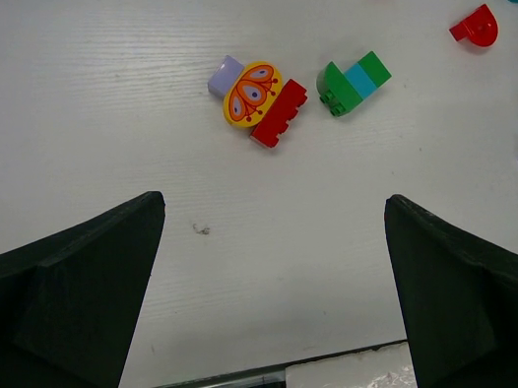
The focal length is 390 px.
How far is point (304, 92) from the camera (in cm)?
34.8
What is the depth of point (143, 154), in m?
0.35
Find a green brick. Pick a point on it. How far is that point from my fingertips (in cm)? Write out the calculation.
Where the fingertips would meet: at (271, 201), depth: about 14.9 cm
Green brick: at (371, 63), depth: about 35.9 cm
Ahead = object depth - fingertip depth = 35.9 - 14.9 = 21.0 cm
Right of the fingertips: about 8.6 cm
Down from the fingertips: about -10.5 cm
Distance = sqrt(ahead^2 + right^2 + down^2) = sqrt(21.0^2 + 8.6^2 + (-10.5)^2) = 25.0 cm
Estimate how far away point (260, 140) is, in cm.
34.1
